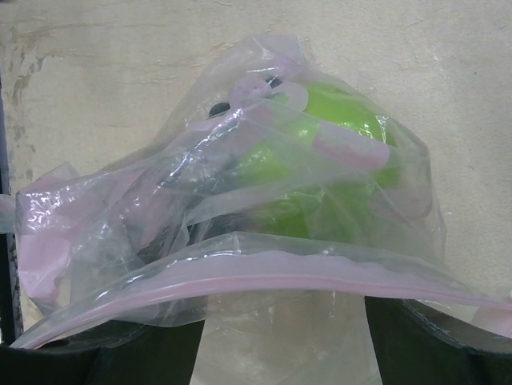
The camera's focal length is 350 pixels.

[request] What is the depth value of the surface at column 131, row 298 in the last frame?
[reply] 8.9 centimetres
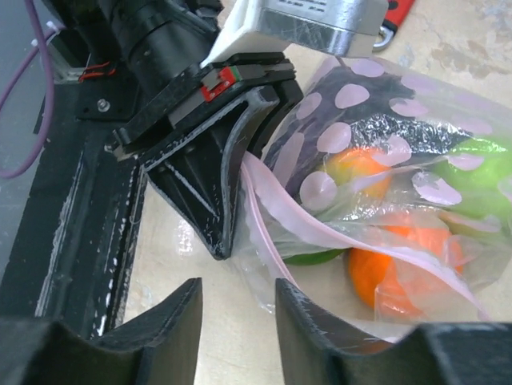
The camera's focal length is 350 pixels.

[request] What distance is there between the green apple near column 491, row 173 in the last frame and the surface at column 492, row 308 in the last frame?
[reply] 14.2 centimetres
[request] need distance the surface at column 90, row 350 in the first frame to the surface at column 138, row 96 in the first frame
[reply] 21.9 centimetres
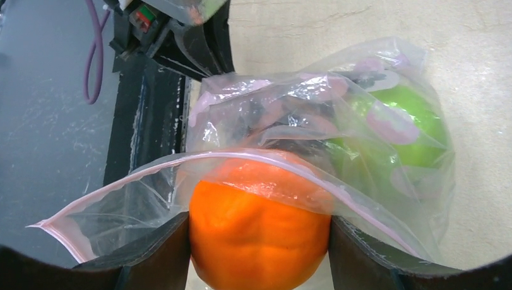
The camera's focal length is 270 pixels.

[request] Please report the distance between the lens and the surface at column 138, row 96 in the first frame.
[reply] 25.7 centimetres
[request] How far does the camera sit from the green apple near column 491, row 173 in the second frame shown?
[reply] 20.1 centimetres
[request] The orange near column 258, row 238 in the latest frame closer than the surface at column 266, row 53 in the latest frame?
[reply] yes
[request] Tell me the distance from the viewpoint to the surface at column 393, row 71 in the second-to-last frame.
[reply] 26.7 centimetres
